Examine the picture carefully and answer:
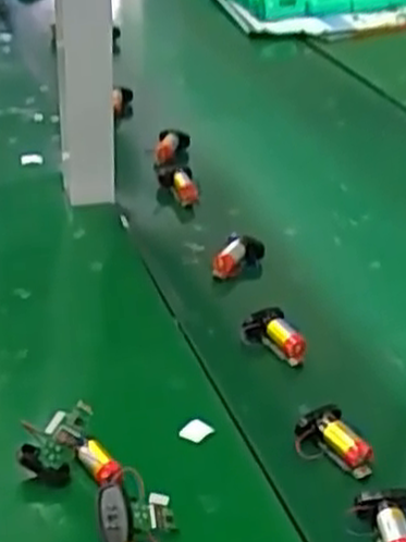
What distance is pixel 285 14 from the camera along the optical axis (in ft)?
4.430

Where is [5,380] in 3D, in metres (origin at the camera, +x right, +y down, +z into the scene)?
(-0.132, 0.073, 0.566)

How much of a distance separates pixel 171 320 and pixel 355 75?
649 mm

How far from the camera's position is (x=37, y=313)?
64.6 centimetres

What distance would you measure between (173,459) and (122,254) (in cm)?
24.4

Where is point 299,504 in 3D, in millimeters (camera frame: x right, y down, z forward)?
(57, 139, 508)

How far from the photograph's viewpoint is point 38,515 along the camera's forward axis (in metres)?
0.502

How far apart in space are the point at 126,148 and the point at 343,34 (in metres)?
0.429

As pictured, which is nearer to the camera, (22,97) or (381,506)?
(381,506)

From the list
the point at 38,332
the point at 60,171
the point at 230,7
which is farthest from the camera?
the point at 230,7

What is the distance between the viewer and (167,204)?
844 millimetres

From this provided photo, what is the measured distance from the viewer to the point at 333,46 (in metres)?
1.243

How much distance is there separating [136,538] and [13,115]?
61.1cm

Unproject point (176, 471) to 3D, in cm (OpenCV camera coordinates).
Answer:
(-1.6, 12.2, 51.4)

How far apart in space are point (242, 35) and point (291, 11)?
0.311ft

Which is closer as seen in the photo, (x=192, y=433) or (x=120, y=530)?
(x=120, y=530)

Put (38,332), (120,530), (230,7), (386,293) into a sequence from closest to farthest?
(120,530) < (38,332) < (386,293) < (230,7)

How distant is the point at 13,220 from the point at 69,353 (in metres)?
0.197

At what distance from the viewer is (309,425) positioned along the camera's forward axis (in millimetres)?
537

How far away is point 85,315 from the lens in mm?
650

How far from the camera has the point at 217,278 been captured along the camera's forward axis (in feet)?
2.320

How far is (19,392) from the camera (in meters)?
0.557

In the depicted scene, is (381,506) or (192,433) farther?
(192,433)
